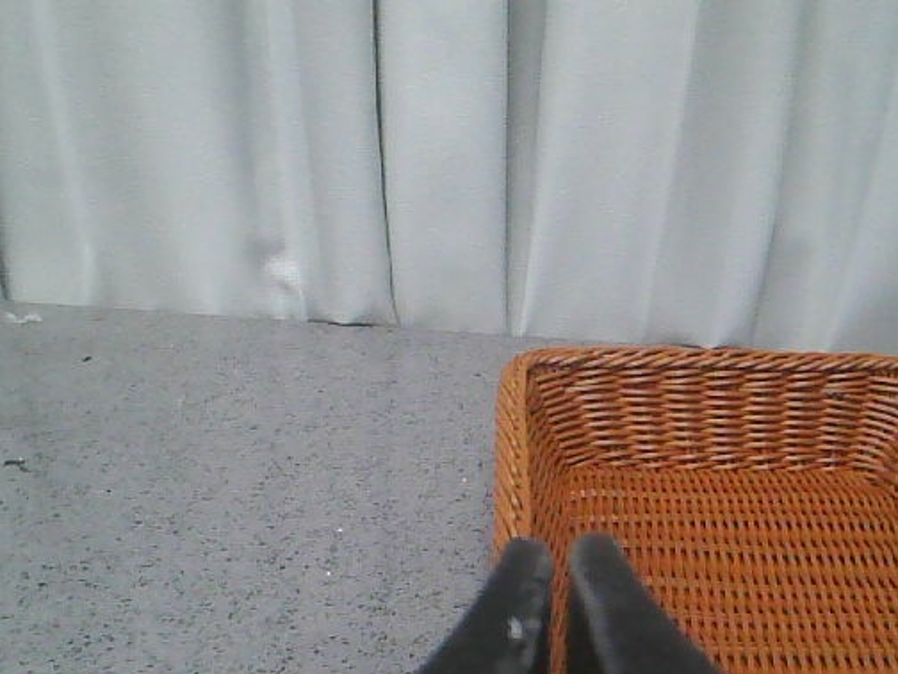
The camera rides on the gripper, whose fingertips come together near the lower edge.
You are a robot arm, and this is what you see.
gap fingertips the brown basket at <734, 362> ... 14.5 inches.
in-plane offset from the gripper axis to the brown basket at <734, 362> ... Right 3.9 inches, down 3.0 inches.
